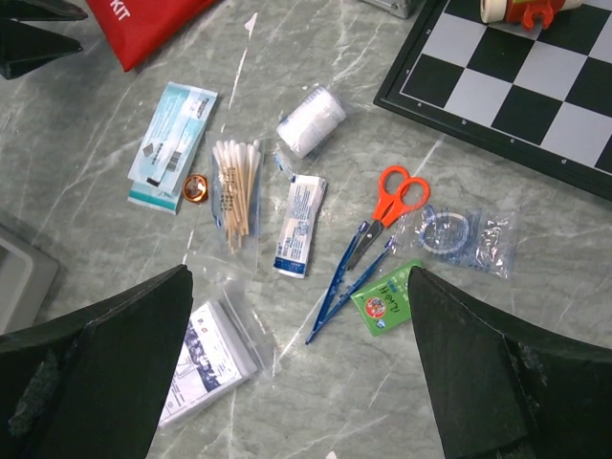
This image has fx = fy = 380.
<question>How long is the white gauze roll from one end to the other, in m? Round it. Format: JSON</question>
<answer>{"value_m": 0.05}</answer>
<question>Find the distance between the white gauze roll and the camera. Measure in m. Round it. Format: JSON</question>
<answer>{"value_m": 0.30}</answer>
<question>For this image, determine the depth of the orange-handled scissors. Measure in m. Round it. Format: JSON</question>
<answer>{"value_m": 0.30}</answer>
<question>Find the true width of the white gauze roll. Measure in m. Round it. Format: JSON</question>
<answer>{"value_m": 0.03}</answer>
